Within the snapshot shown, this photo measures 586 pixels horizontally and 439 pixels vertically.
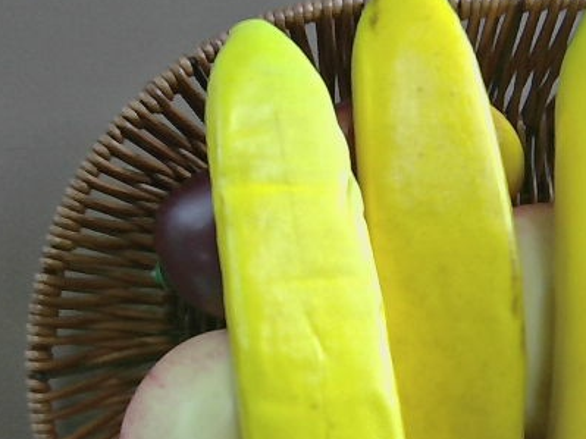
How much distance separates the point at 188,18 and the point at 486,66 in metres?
0.114

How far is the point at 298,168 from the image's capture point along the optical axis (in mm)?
154

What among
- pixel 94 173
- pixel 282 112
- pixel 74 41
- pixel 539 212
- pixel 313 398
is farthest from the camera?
pixel 74 41

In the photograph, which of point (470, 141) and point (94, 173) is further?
point (94, 173)

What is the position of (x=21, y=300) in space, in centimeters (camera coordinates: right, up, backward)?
(-10.4, -3.1, -25.7)

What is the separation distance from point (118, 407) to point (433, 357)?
0.123 meters

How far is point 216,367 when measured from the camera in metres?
0.190

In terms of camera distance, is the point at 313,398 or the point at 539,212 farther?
the point at 539,212

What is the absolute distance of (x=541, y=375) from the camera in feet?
0.564

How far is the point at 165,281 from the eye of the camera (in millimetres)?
220

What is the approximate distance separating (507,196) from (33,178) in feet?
0.583

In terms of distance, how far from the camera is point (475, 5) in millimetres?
220

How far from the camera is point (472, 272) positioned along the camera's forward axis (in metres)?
0.161

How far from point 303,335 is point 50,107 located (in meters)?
0.166

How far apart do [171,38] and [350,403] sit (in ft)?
0.574

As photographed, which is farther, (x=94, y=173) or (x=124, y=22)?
(x=124, y=22)

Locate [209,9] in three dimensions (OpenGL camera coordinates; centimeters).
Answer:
(-3.3, 8.2, -26.3)

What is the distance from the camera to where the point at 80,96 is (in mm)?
260

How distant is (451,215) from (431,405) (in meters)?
0.045

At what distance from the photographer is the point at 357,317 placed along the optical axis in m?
0.143

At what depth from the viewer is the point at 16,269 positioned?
10.12 inches

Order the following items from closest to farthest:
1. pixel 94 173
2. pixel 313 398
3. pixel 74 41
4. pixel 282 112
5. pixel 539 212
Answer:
pixel 313 398 < pixel 282 112 < pixel 539 212 < pixel 94 173 < pixel 74 41

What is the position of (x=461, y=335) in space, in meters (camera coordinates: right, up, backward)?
(0.039, -0.027, -0.160)
